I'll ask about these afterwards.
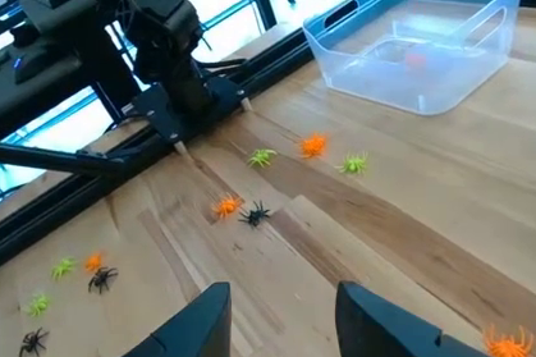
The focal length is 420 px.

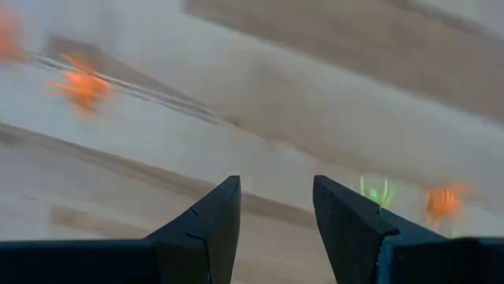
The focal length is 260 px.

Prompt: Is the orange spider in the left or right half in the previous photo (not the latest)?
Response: right

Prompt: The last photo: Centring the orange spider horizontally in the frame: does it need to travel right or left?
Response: right

